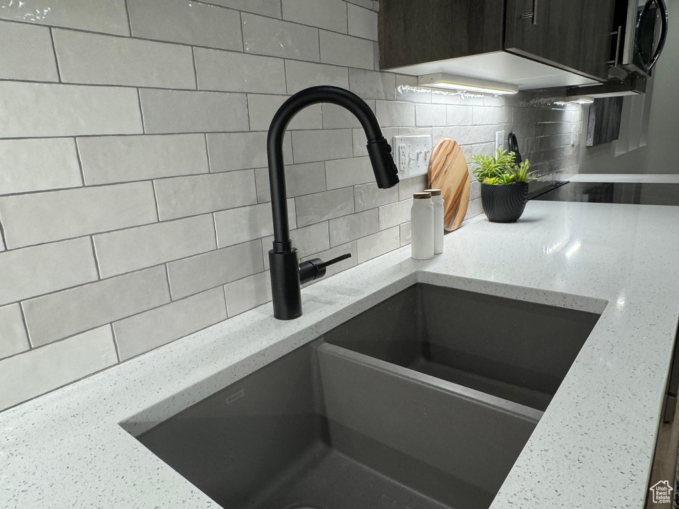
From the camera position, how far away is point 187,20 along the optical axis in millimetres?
796

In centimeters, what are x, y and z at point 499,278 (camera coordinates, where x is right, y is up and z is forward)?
(39, -6, 109)

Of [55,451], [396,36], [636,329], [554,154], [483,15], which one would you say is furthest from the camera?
[554,154]

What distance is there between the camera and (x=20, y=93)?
24.4 inches

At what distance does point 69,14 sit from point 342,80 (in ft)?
2.07

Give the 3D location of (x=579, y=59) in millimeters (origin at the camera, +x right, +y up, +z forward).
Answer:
(746, 606, 1402)

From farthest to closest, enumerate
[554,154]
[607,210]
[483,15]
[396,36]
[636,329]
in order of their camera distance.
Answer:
[554,154] > [607,210] > [396,36] > [483,15] > [636,329]

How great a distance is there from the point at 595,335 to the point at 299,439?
0.59 m

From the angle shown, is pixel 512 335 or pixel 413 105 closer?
pixel 512 335

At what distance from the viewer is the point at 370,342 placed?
1.07m

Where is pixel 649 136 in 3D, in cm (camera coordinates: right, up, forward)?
(164, 62, 240)

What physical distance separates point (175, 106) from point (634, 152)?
101 inches

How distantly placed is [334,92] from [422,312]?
65 centimetres

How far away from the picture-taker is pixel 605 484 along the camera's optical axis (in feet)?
1.56

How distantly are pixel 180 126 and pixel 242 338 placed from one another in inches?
15.9

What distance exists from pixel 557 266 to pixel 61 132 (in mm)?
1123

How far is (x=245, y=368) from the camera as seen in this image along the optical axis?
2.59 ft

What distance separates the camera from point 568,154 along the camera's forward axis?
9.02 feet

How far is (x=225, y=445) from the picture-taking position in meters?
0.77

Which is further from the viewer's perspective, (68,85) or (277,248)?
(277,248)

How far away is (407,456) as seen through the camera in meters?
0.83

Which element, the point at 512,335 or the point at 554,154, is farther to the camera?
the point at 554,154

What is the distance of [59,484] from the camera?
518mm
